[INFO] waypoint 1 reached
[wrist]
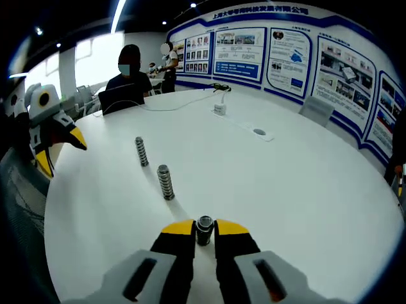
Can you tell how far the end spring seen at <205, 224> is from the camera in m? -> around 0.101m
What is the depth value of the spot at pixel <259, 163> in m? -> around 0.259m
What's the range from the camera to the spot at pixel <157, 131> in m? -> around 0.354m
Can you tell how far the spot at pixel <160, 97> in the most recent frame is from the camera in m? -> around 0.709m
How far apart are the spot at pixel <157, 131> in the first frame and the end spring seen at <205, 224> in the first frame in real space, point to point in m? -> around 0.305m
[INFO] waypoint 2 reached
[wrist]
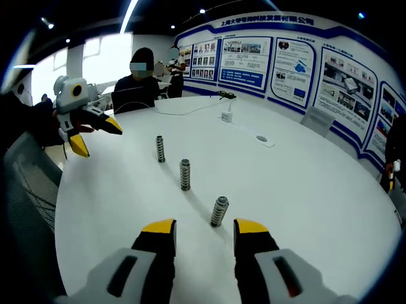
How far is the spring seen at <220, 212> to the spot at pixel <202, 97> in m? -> around 0.924m
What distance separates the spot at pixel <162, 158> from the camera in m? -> around 0.276m
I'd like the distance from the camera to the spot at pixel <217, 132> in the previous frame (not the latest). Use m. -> around 0.358m
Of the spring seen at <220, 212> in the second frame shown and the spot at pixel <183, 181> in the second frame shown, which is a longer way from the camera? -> the spot at pixel <183, 181> in the second frame shown
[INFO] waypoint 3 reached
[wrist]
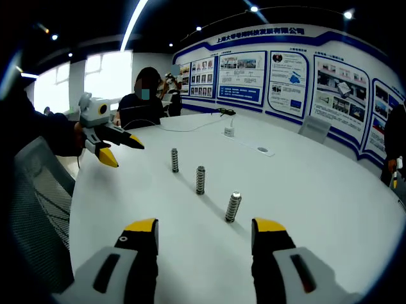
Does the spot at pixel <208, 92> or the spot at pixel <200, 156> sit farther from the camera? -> the spot at pixel <208, 92>
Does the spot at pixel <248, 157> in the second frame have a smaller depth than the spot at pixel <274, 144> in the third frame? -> yes
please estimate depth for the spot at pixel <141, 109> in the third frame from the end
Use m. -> around 0.528m
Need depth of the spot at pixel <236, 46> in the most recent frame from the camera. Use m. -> around 2.069m
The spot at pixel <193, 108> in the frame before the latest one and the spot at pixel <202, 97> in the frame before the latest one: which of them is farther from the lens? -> the spot at pixel <202, 97> in the frame before the latest one
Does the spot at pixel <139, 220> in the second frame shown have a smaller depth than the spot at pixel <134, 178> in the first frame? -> yes
